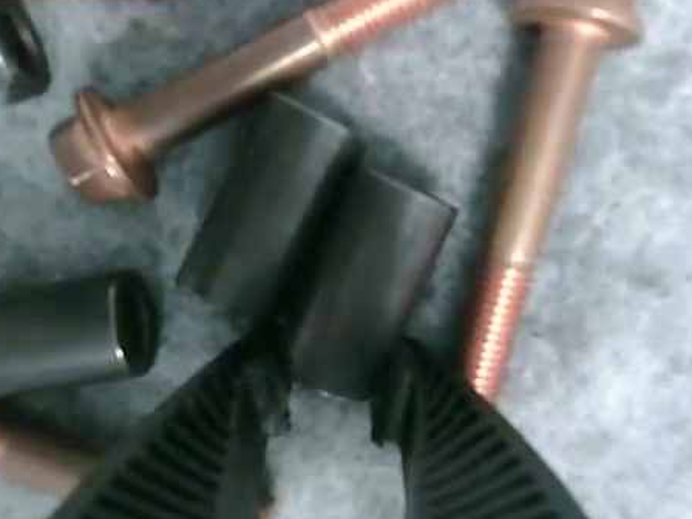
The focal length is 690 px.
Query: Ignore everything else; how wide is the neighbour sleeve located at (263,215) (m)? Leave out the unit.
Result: 0.017
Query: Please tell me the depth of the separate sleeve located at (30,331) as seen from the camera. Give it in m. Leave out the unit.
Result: 0.115
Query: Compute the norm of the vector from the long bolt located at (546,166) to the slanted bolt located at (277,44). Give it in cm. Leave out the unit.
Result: 5.0
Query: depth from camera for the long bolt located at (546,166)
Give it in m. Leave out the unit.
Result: 0.117
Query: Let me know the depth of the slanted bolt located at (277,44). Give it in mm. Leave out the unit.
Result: 117
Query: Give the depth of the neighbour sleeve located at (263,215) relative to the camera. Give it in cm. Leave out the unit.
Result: 11.4
